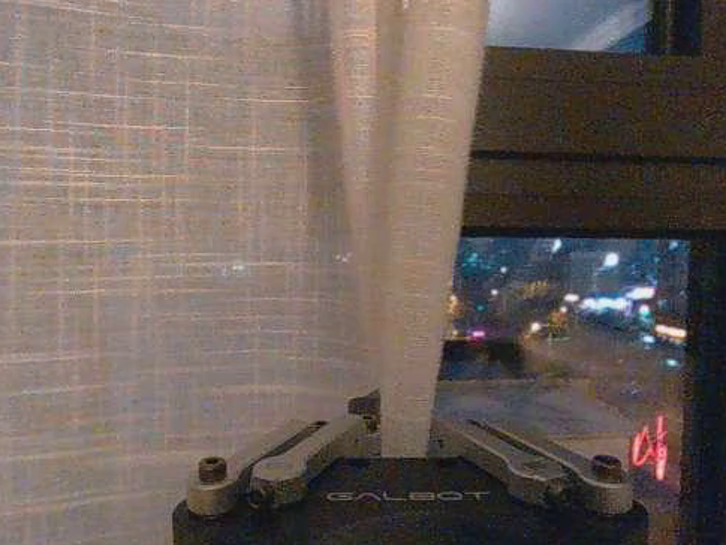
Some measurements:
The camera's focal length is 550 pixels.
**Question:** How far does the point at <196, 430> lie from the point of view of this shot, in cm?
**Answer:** ~33.4cm

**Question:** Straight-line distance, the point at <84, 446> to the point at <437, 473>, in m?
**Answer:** ~0.242m

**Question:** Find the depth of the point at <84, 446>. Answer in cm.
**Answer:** ~32.7cm

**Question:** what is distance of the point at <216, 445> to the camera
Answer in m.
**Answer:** ~0.335m

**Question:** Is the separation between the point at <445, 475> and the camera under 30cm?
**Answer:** yes

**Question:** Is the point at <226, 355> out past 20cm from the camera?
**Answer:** yes

